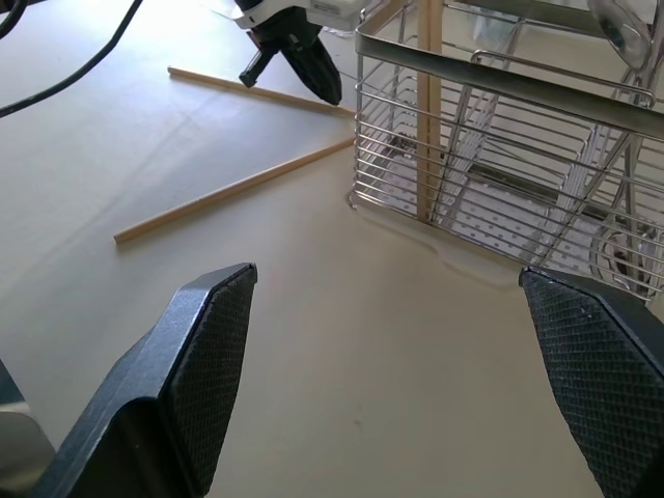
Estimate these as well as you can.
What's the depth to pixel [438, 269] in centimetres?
29.4 cm.

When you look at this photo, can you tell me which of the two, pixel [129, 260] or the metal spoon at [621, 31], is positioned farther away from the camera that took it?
Pixel [129, 260].

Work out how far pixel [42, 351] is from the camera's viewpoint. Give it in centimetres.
25.6 cm.

